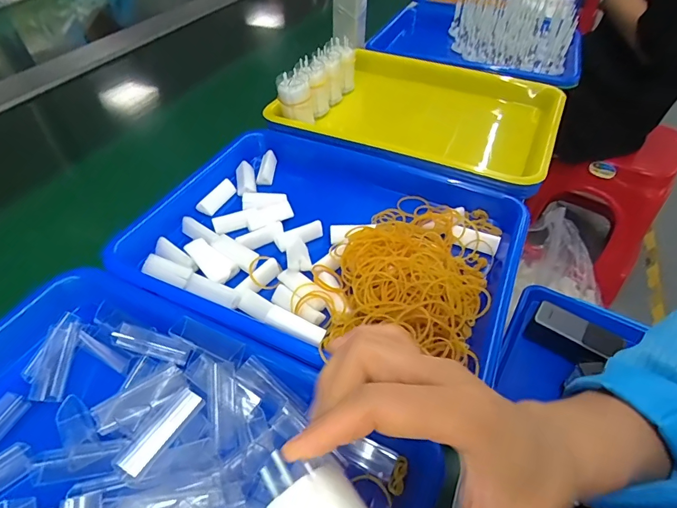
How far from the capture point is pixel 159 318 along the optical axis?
0.311 metres

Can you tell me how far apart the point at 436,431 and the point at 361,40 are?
63.0 cm

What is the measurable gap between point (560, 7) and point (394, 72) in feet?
1.828

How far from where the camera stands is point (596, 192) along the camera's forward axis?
1102 millimetres

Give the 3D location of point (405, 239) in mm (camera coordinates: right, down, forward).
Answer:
(57, -12, 341)

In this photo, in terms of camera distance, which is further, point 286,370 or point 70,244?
point 70,244

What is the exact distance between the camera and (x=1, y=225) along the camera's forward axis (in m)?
1.248

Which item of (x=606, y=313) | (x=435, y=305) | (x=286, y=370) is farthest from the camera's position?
(x=606, y=313)

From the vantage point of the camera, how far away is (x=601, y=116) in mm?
1092

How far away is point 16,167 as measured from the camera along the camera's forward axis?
1.182 metres

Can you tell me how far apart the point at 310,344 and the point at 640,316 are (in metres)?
1.471

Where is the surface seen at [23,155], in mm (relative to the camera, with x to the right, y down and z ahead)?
(-912, -287, 1168)

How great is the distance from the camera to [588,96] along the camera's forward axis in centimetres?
103.5

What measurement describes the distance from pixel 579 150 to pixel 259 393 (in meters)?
1.277

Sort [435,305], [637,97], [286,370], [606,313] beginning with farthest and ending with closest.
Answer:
[637,97] → [606,313] → [435,305] → [286,370]

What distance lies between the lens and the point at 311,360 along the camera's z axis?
0.920 ft

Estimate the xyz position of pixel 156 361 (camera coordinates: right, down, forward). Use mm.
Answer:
(-136, 80, 301)

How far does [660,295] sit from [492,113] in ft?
3.887

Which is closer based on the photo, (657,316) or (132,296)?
(132,296)

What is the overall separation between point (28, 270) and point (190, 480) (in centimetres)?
142.0

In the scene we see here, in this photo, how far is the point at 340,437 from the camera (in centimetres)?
16.5

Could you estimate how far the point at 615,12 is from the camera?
0.971m

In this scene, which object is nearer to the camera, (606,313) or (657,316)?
(606,313)
